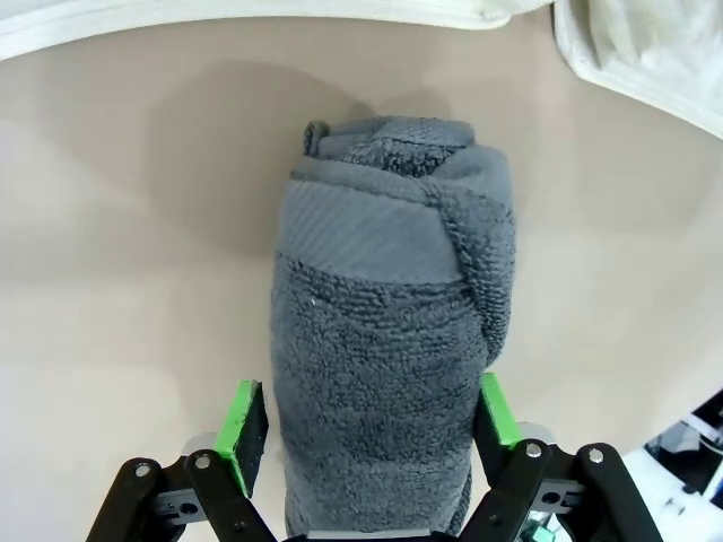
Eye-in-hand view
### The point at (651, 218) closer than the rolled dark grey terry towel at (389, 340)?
No.

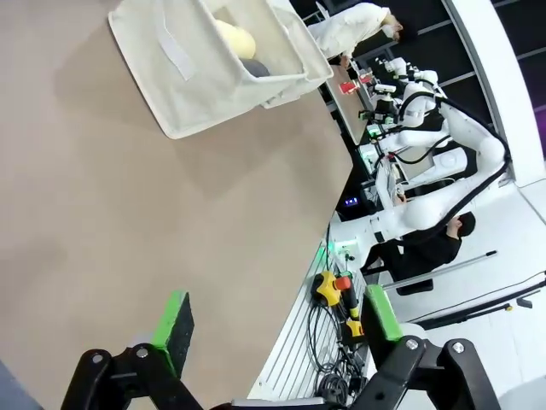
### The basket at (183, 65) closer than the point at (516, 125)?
Yes.

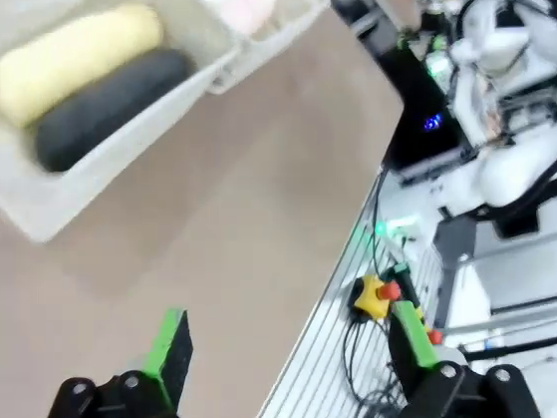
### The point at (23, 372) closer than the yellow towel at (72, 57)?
Yes.

